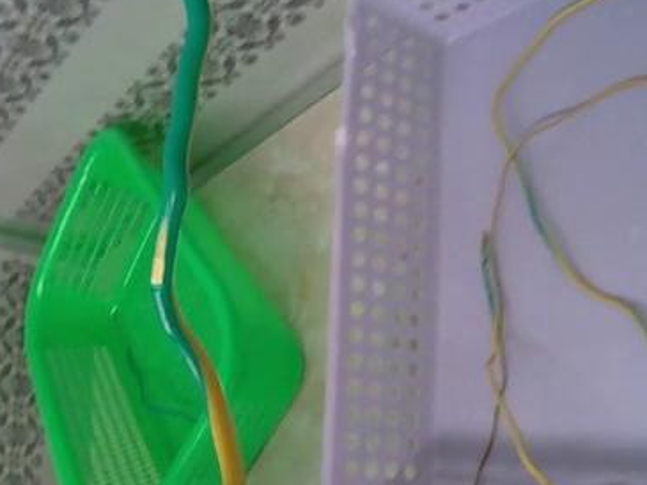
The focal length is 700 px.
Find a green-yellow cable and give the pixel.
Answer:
[183,177]

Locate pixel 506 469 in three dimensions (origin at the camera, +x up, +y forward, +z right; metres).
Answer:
(-0.123, 0.379, 0.098)

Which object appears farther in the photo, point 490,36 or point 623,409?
point 490,36

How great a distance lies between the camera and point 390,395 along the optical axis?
0.404m

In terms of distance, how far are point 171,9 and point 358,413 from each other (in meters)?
0.337

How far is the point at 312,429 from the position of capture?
501 mm

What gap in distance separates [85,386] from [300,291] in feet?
0.909

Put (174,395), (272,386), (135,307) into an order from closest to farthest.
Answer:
1. (272,386)
2. (174,395)
3. (135,307)

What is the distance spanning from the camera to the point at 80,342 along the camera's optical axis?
0.720m

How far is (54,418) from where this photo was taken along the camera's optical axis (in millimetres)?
621

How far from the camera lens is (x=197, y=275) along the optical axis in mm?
476

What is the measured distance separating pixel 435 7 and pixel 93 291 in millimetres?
478

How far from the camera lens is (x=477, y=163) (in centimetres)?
44.1

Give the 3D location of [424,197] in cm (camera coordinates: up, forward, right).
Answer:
(2.7, 44.8, 6.1)

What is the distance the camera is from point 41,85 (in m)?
0.601

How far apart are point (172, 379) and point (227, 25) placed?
31.9cm

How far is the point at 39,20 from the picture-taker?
0.529 metres

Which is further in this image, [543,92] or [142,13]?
[142,13]
